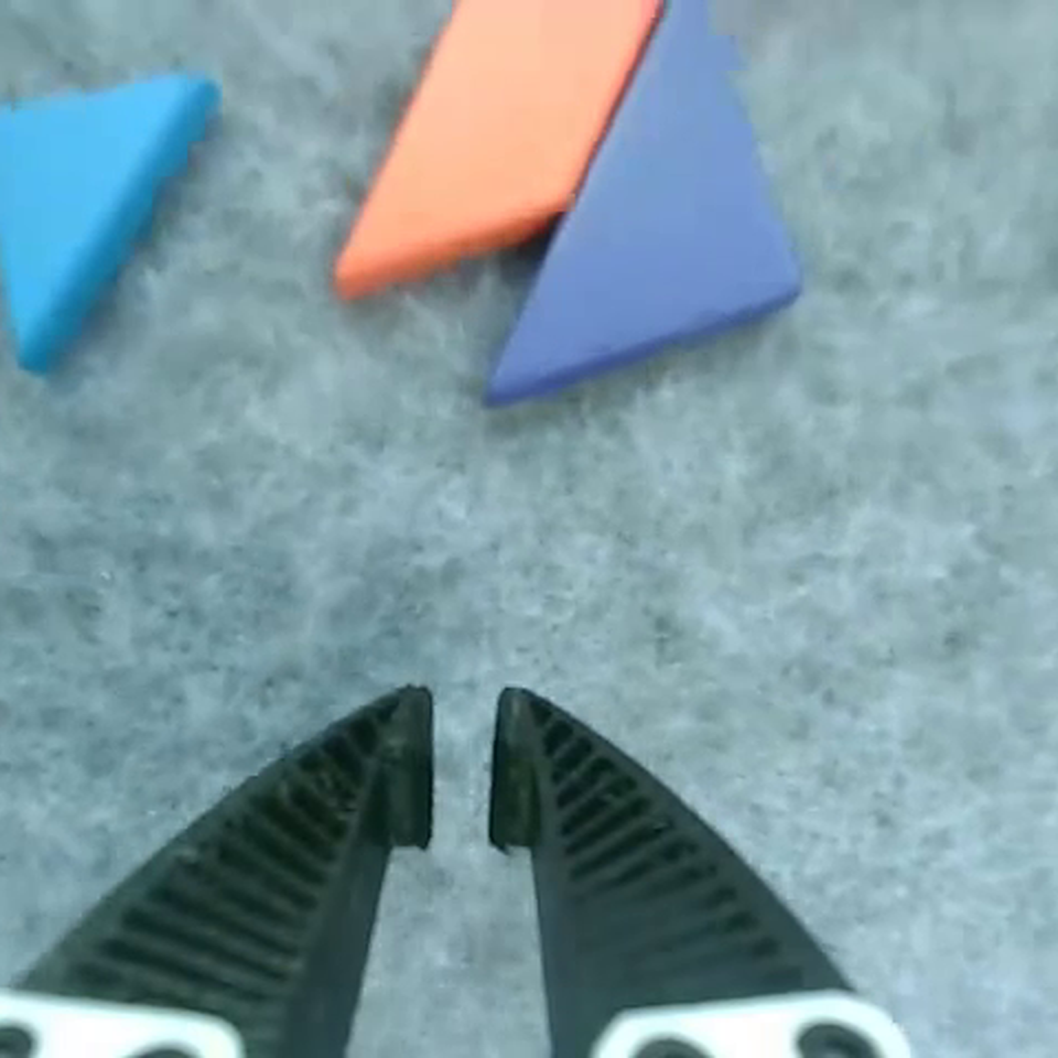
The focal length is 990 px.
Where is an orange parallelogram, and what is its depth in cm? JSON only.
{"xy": [505, 120], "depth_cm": 13.5}
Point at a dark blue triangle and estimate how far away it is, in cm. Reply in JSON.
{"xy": [673, 252], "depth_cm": 13.4}
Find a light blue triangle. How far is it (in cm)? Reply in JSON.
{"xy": [76, 166], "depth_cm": 13.5}
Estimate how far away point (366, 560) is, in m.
0.141
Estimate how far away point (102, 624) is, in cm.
14.1
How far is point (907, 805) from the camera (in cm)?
14.0
